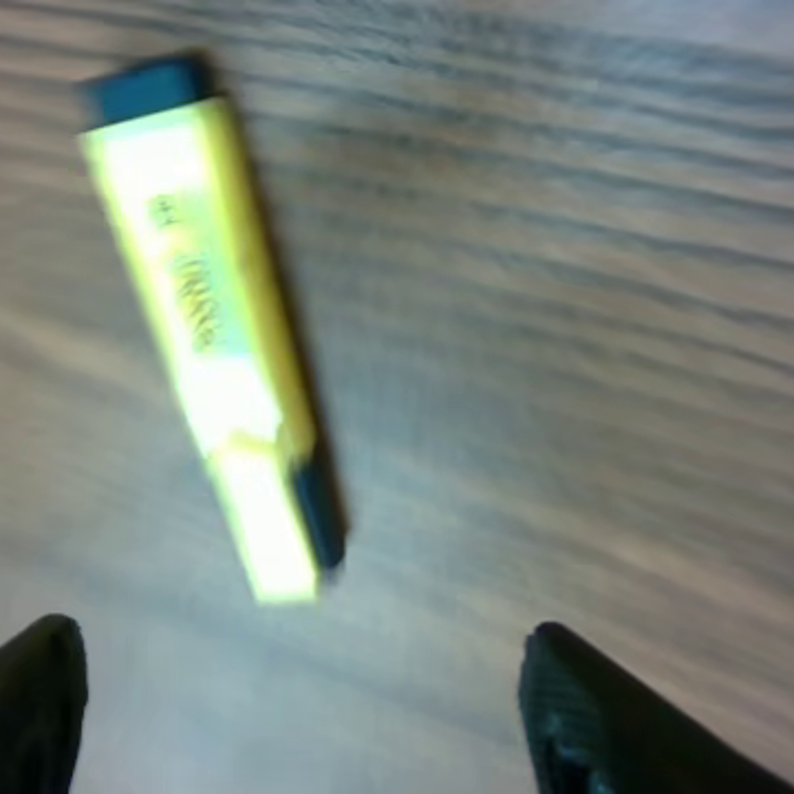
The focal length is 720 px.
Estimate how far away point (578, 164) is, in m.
0.13
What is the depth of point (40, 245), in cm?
15.7
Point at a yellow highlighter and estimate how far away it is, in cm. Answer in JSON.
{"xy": [162, 146], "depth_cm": 12.7}
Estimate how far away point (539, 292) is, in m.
0.14
